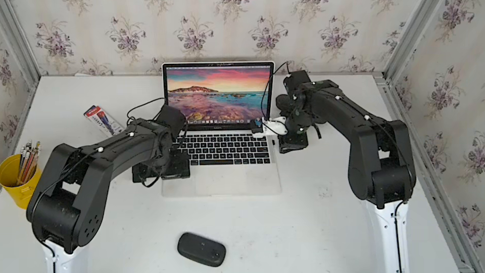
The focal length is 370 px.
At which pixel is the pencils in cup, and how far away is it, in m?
(29, 158), 0.840 m
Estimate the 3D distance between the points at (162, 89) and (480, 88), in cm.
79.8
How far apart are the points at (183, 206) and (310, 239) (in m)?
0.315
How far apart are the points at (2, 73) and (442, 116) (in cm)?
126.9
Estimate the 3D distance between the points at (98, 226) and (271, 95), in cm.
62.9
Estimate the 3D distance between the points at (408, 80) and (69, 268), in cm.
112.3
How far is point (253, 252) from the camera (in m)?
0.869
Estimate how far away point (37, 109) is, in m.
1.145
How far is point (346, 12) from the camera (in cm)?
111.1
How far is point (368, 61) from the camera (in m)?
1.251
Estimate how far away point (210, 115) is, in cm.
105.8
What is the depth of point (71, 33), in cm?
115.4
